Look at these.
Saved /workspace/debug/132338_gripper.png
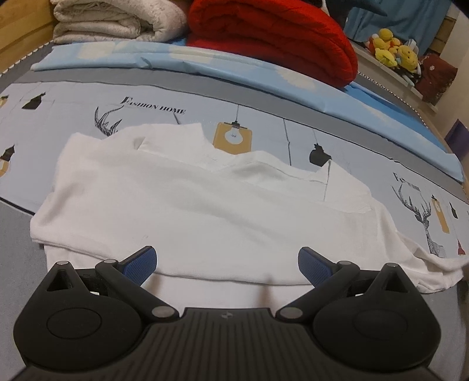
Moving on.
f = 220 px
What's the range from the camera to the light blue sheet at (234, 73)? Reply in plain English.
Looking through the camera, the light blue sheet at (234, 73) is about 45.7 centimetres away.
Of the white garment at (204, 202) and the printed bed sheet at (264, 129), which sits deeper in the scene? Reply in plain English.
Ranking the white garment at (204, 202) and the printed bed sheet at (264, 129) by depth, the farther comes out as the printed bed sheet.
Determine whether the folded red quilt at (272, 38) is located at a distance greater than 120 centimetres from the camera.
No
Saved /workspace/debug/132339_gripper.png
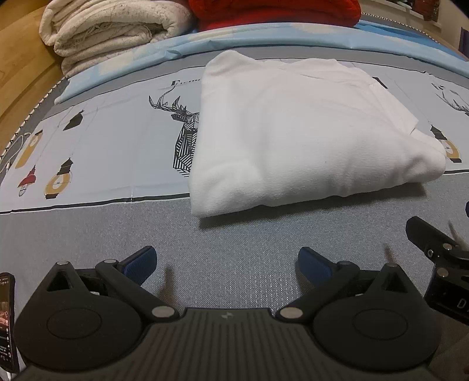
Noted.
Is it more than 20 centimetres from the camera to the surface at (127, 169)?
Yes
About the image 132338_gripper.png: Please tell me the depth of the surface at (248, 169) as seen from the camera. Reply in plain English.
The surface at (248, 169) has a depth from the camera of 29.6 centimetres.
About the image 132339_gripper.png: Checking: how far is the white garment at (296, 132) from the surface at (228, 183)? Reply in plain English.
The segment joining the white garment at (296, 132) and the surface at (228, 183) has a length of 6.8 centimetres.
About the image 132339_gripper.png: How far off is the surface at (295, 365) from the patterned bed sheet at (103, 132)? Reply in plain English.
The Euclidean distance from the patterned bed sheet at (103, 132) to the surface at (295, 365) measures 38.8 centimetres.
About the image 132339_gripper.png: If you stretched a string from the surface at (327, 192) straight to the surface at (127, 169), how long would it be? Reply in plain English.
The real-world distance between the surface at (327, 192) and the surface at (127, 169) is approximately 22.9 centimetres.
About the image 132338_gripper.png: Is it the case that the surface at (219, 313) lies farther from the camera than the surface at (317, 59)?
No
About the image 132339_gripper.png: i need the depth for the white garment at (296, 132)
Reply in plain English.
Looking through the camera, the white garment at (296, 132) is about 16.3 centimetres away.
